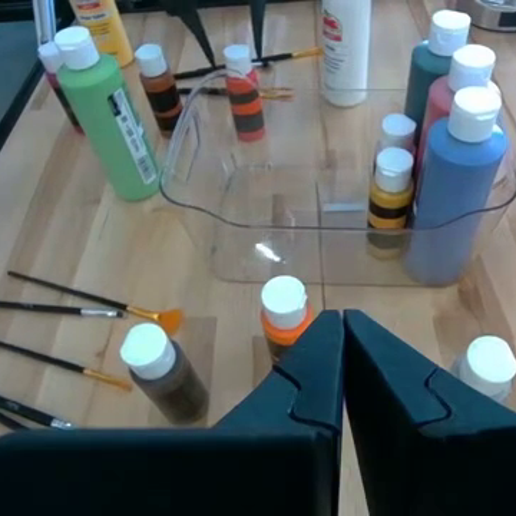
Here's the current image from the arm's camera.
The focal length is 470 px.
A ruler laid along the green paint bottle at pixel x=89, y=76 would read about 16 cm.
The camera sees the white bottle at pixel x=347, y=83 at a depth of 52 cm.
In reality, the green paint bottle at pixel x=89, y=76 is 5 cm wide.
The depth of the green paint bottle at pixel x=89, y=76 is 37 cm.
